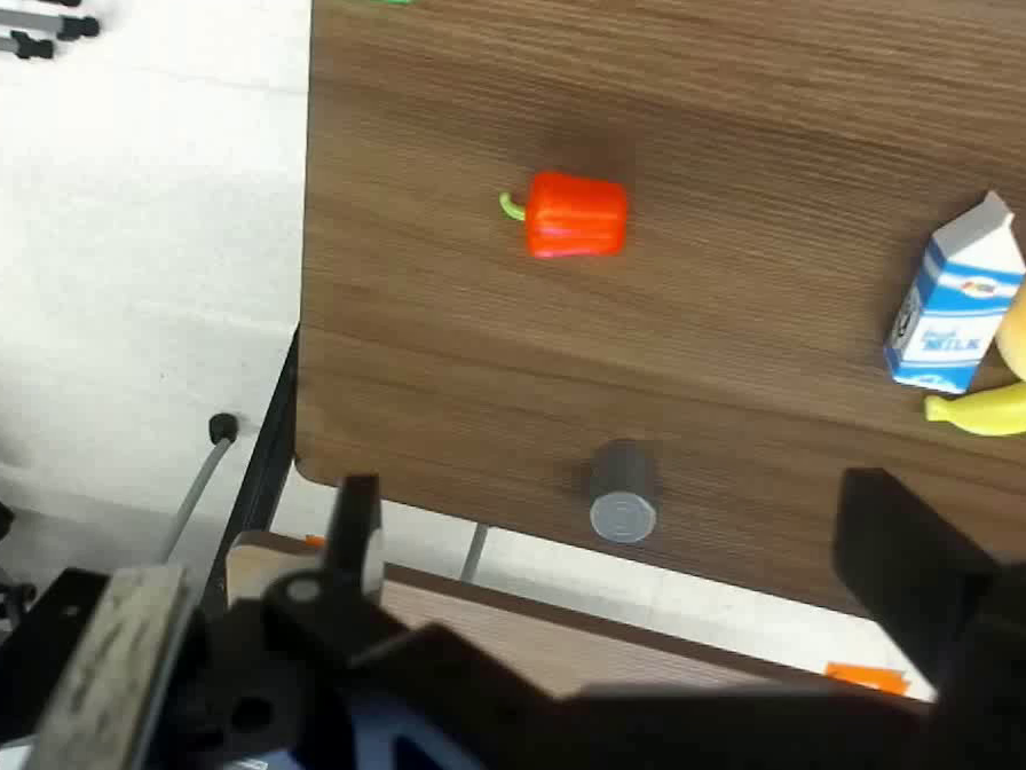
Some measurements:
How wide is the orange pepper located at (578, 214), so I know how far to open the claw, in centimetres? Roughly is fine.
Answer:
approximately 5 cm
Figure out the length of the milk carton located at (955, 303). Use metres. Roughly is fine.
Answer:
approximately 0.10 m
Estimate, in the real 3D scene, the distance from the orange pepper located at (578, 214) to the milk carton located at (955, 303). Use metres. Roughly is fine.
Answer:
approximately 0.20 m
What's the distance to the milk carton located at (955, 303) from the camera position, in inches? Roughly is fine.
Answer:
approximately 17 in
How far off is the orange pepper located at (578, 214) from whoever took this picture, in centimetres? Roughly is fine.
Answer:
approximately 47 cm
